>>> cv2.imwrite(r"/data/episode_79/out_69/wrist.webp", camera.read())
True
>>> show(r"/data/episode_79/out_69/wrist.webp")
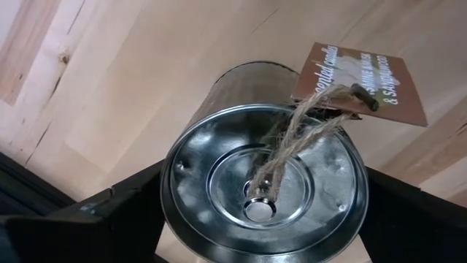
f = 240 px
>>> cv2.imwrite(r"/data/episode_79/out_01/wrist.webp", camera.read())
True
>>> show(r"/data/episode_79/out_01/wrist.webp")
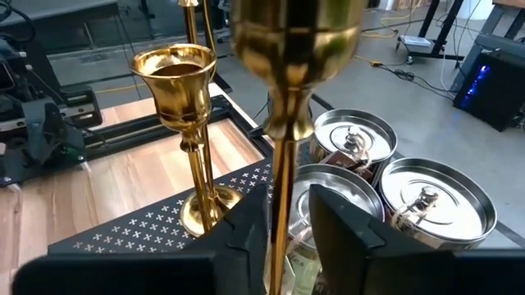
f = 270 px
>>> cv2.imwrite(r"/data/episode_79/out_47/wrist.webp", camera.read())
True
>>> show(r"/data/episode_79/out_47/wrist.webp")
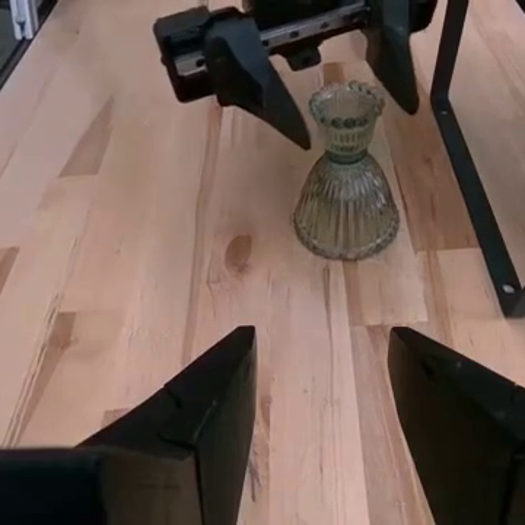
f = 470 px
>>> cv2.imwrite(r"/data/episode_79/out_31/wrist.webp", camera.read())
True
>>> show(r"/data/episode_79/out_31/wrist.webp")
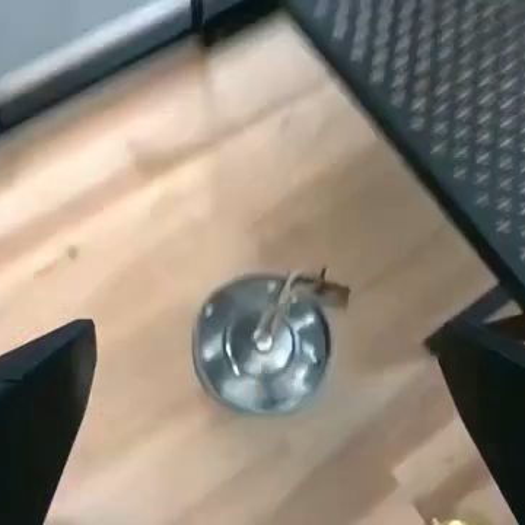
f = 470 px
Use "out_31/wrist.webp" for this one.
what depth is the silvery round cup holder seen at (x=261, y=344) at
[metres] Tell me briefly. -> 0.306 m or so.
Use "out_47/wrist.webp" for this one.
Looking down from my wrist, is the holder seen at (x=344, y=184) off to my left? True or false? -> false
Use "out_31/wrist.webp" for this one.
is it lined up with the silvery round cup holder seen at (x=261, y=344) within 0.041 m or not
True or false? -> false
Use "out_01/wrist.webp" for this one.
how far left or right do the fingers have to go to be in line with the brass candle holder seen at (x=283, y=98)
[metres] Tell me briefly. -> 0.006 m left or so.
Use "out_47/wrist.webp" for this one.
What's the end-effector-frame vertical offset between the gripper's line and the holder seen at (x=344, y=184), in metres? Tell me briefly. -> A correction of 0.003 m up.
